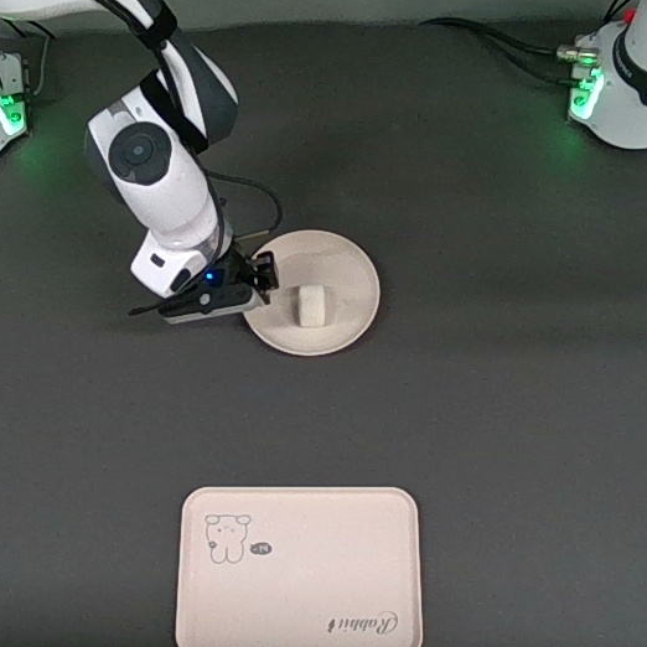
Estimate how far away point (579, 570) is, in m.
1.011
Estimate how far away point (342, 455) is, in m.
1.080
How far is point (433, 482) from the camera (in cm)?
106.1
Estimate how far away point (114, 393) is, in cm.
112.6
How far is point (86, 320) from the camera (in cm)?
116.7
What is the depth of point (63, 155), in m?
1.265
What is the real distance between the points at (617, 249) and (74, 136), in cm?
84.2
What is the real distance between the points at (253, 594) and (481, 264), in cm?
56.6
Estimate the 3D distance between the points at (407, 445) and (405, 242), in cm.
31.1
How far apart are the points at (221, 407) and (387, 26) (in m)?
0.702
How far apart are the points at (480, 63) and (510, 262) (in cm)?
36.0
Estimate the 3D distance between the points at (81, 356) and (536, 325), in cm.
64.2
